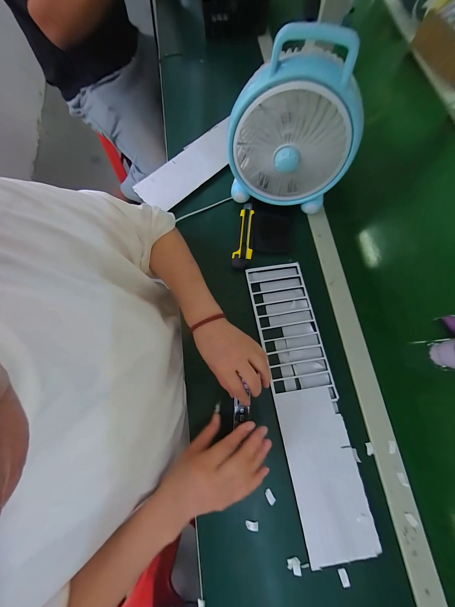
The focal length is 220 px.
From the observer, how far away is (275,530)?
33.3 cm

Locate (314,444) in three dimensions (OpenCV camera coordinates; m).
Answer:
(0.143, 0.229, 0.353)

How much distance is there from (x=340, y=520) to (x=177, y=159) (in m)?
0.76

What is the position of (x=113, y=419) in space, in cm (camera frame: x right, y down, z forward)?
(-11.9, 12.1, 22.7)

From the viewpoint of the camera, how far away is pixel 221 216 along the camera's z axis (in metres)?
0.49

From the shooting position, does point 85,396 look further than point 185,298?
No

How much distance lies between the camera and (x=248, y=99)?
12.07 inches

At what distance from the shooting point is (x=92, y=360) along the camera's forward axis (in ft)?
0.70

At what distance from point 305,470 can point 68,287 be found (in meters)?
0.42

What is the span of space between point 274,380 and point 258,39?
3.193 feet

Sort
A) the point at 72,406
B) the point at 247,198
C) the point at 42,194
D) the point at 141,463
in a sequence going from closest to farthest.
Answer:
the point at 72,406 < the point at 42,194 < the point at 141,463 < the point at 247,198

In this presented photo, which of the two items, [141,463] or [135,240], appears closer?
[141,463]

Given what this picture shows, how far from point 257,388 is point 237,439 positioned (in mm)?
73

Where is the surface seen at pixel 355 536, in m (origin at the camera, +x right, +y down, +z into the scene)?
(0.187, 0.341, 0.317)

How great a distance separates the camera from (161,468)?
0.986 feet

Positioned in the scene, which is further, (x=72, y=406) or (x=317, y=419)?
(x=317, y=419)

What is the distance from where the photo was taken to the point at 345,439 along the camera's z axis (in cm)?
35.5

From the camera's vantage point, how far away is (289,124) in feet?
1.17

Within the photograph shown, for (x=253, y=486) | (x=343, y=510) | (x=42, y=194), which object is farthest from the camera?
(x=343, y=510)

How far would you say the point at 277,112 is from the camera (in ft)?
1.14

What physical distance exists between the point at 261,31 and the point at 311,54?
550 mm

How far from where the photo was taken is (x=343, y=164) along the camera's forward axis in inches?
14.11

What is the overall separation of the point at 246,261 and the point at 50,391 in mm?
355
